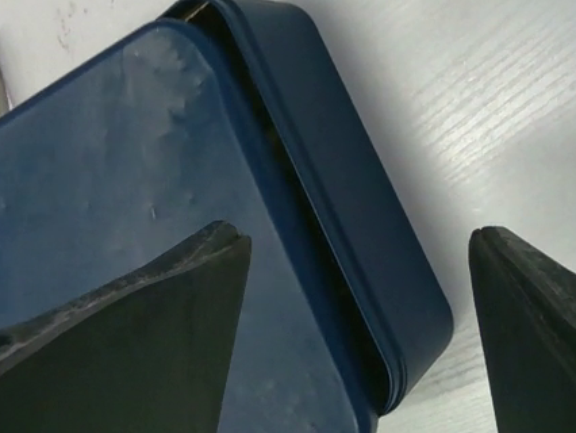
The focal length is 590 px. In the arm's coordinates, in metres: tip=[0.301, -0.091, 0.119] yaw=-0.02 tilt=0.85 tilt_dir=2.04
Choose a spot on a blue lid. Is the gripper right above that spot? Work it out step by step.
Blue lid: at (126, 158)
Going straight down, the gripper lands at: (486, 170)
Error right in the picture ~ -0.118 m
Error up in the picture ~ 0.008 m
Picture right, in the arm's axes = (cos(yaw), sin(yaw)) = (cos(-0.02), sin(-0.02)) = (1.000, -0.020)
Picture up, in the arm's axes = (-sin(yaw), cos(yaw)) = (0.020, 1.000)
Move = error right * picture right + error up * picture up = -0.118 * (1.000, -0.020) + 0.008 * (0.020, 1.000) = (-0.118, 0.010) m
Goal = tip + move = (0.301, -0.091) + (-0.118, 0.010) = (0.183, -0.081) m
Length of the move = sqrt((-0.118)**2 + 0.010**2) = 0.118 m
Lined up (within 0.02 m)? 0.118 >= 0.02, so no
